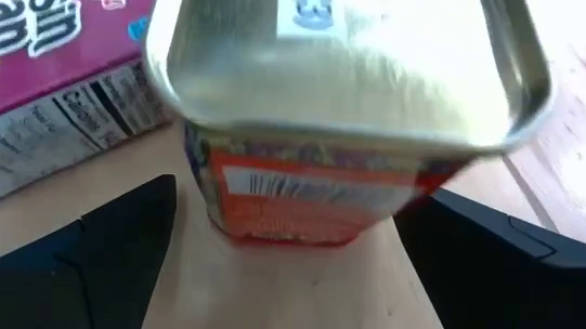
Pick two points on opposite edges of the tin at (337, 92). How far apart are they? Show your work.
True size ≈ 4.8 cm
Edge pixels: (158, 92), (549, 92)
Apparent size = 549 - 158 = 391 px
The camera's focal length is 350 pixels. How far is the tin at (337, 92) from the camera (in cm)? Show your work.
Distance from the camera = focal length · true size / apparent size = 350 · 4.8 / 391 = 4.3 cm
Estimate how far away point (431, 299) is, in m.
0.087
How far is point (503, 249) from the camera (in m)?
0.065
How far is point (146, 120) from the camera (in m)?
0.115
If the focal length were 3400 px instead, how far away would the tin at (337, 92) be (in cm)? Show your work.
Distance from the camera = focal length · true size / apparent size = 3400 · 4.8 / 391 = 41.7 cm
